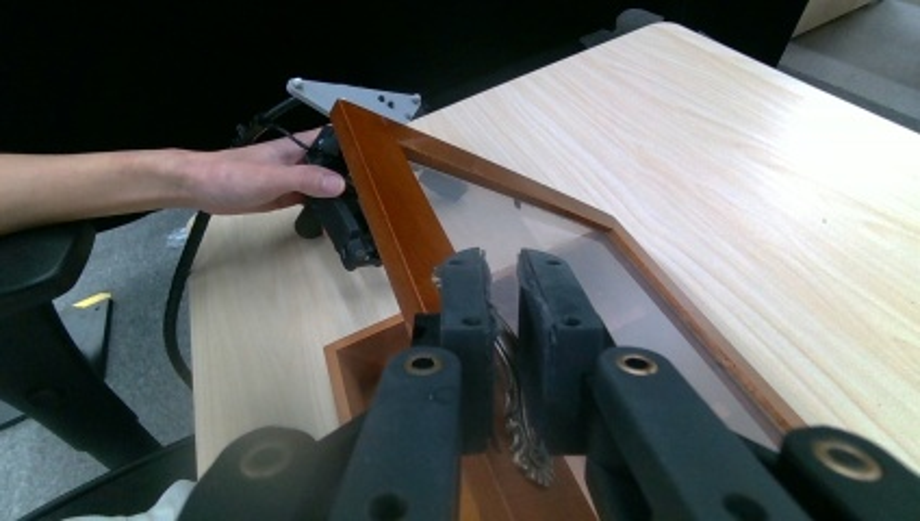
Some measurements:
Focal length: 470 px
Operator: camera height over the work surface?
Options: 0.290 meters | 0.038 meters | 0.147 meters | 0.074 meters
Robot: 0.290 meters
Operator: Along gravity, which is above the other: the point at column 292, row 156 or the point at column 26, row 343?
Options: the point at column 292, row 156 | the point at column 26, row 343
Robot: the point at column 292, row 156
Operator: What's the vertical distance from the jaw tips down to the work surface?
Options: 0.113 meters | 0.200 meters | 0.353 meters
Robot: 0.200 meters
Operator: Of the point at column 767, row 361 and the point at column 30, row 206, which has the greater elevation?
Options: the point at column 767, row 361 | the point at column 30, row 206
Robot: the point at column 30, row 206
